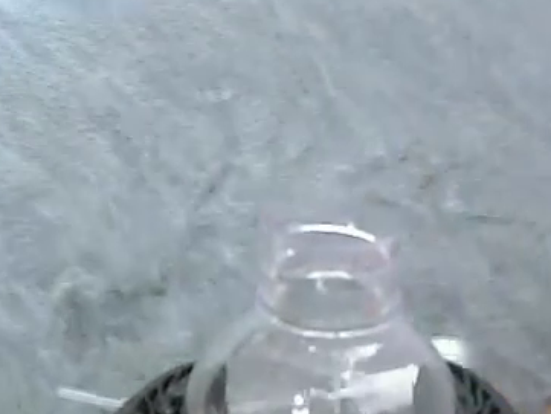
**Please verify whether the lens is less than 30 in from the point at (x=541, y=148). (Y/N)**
Y

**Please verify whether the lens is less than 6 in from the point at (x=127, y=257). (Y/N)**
N

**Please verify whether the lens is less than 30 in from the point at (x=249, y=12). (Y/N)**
Y

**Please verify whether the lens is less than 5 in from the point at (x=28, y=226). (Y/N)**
N

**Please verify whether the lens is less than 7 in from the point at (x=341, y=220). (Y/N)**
N

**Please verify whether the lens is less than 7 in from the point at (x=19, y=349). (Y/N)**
N

